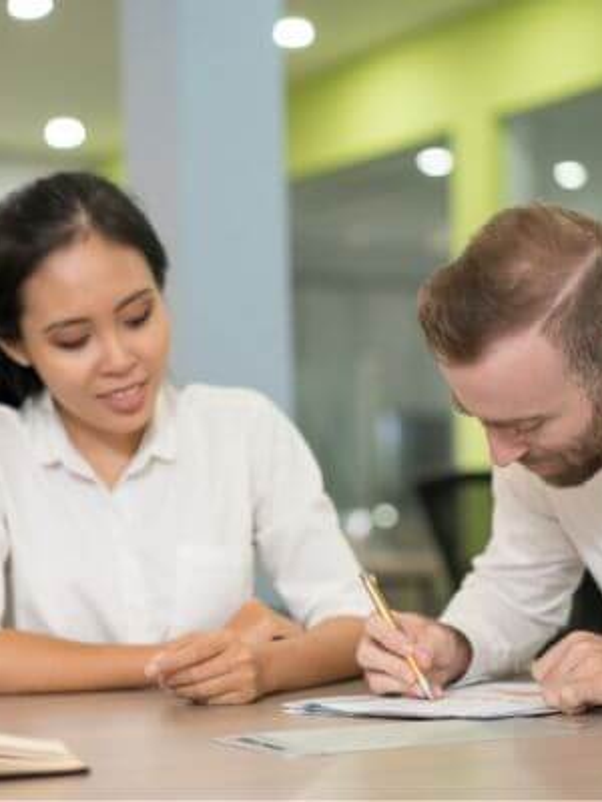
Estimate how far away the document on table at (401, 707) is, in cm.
198.0
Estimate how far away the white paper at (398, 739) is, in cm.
174.3
